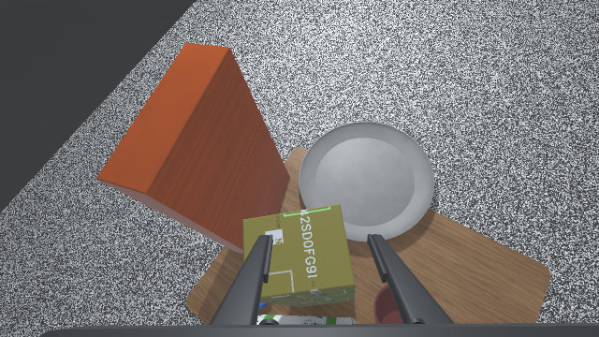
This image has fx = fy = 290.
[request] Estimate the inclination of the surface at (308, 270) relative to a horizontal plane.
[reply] Roughly 0 deg.
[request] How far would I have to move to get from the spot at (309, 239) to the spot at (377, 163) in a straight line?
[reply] Roughly 10.8 inches.
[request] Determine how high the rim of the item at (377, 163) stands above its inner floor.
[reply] Roughly 0.5 inches.
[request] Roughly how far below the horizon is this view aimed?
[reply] Roughly 62 deg.
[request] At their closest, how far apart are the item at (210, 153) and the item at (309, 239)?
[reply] Roughly 2.1 inches.
